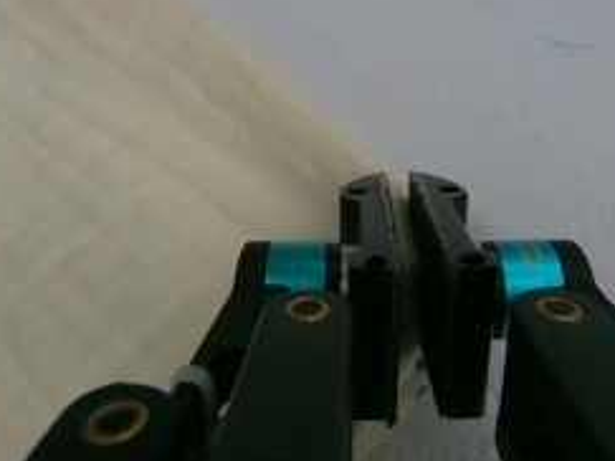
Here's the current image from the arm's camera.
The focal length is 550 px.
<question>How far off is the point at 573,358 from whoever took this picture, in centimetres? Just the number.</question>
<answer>6.0</answer>
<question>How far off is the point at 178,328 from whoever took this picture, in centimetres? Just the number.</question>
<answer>9.6</answer>
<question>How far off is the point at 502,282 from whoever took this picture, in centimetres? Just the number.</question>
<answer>7.6</answer>
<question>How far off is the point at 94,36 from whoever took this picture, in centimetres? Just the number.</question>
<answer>13.0</answer>
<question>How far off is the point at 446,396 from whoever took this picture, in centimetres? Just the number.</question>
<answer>8.0</answer>
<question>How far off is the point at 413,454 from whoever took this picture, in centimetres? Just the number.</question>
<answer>9.8</answer>
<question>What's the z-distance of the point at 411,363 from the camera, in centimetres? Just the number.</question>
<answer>8.9</answer>
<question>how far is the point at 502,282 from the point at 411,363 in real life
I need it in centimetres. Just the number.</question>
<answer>2.2</answer>
